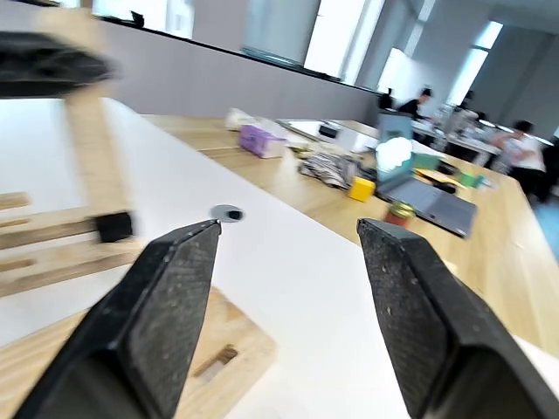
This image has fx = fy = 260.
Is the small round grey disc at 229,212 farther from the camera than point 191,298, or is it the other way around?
Of the small round grey disc at 229,212 and point 191,298, the one farther from the camera is the small round grey disc at 229,212.

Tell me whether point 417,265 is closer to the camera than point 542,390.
no

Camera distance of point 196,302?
The photo places point 196,302 at a depth of 0.080 m.

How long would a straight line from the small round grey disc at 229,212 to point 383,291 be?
The estimated distance from point 383,291 to the small round grey disc at 229,212 is 0.439 m.

